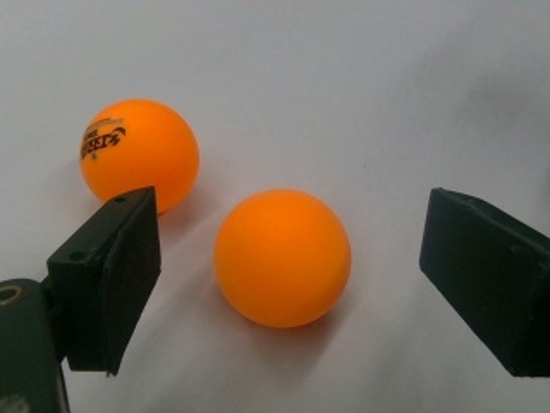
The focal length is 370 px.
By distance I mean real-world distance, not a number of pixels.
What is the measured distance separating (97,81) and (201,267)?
11.8cm

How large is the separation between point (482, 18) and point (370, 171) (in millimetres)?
190

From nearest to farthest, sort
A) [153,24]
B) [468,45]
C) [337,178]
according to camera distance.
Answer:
[337,178] → [153,24] → [468,45]

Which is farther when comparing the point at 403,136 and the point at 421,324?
the point at 403,136

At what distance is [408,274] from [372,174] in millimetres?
48

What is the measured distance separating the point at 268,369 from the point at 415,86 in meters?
0.17

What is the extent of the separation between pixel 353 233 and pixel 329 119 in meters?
0.07

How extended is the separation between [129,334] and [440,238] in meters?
0.07

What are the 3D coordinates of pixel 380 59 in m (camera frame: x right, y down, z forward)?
(0.063, -0.088, 0.226)

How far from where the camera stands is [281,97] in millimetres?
192

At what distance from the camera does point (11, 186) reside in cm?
13.8

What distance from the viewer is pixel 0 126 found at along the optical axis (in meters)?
0.15

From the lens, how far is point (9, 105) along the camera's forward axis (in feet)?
0.54

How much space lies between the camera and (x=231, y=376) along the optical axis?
10.9cm

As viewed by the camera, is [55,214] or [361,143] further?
[361,143]

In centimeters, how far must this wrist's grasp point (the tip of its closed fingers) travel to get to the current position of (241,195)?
4.2

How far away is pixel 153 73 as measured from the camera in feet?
0.63

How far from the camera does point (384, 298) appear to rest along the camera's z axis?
0.429ft

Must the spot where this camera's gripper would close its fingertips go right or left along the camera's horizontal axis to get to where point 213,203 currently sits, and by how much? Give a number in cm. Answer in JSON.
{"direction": "left", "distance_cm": 2.7}

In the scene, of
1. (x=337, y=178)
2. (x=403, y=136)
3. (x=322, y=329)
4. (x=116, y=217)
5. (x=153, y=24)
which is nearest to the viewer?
(x=116, y=217)

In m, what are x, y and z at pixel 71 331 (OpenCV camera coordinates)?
(-0.037, 0.023, 0.066)

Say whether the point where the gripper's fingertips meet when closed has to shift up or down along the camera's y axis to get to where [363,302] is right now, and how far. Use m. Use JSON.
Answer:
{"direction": "down", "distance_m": 0.031}

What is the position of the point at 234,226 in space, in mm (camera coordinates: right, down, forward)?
(-11, 5, 102)

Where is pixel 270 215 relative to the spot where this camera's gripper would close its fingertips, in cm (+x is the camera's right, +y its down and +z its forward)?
(-0.4, 0.1, -1.3)

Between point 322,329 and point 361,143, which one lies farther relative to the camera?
point 361,143

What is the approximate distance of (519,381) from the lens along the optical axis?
12.0 centimetres

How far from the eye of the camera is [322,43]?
0.23 metres
